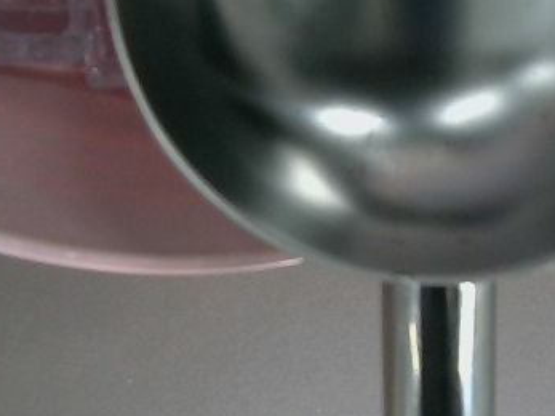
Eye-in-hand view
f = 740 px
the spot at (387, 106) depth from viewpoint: 11 centimetres
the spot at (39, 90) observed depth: 16 centimetres
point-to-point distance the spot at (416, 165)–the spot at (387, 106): 1 centimetre
